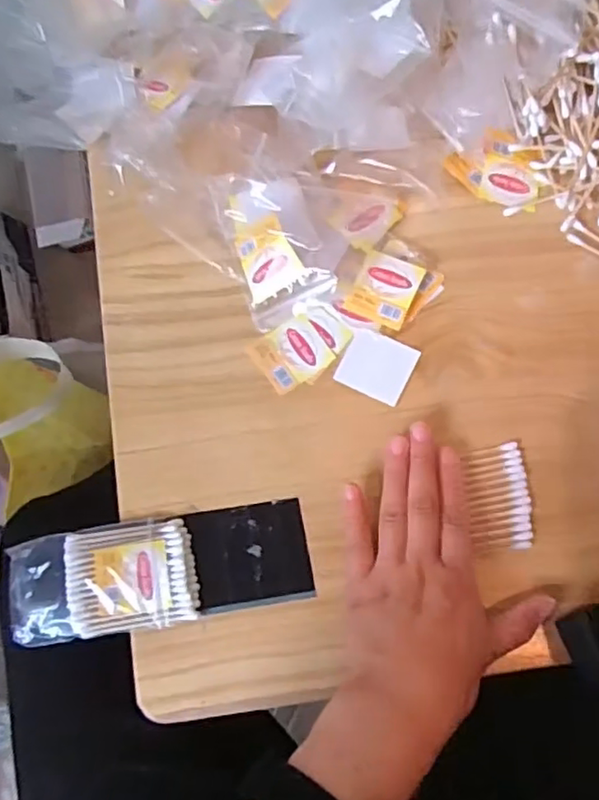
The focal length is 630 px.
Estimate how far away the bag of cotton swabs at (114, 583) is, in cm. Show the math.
Opposite edges: (8, 599), (195, 570)
Actual size ≈ 11.3 cm
Size in the image = √((195 − 8)² + (599 − 570)²) = 189 px
Distance from the camera = focal length × actual size ÷ size in the image = 630 × 11.3 ÷ 189 = 37.7 cm
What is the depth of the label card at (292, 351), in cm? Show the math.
Opposite edges: (262, 373), (341, 323)
Actual size ≈ 5.9 cm
Size in the image = √((341 − 262)² + (373 − 323)²) = 93 px
Distance from the camera = focal length × actual size ÷ size in the image = 630 × 5.9 ÷ 93 = 40.0 cm
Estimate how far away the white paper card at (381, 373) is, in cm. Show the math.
Opposite edges: (344, 350), (409, 381)
Actual size ≈ 4.5 cm
Size in the image = √((409 − 344)² + (381 − 350)²) = 72 px
Distance from the camera = focal length × actual size ÷ size in the image = 630 × 4.5 ÷ 72 = 39.4 cm
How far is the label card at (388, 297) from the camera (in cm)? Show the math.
Opposite edges: (395, 256), (366, 325)
Actual size ≈ 4.7 cm
Size in the image = √((395 − 366)² + (325 − 256)²) = 75 px
Distance from the camera = focal length × actual size ÷ size in the image = 630 × 4.7 ÷ 75 = 39.5 cm
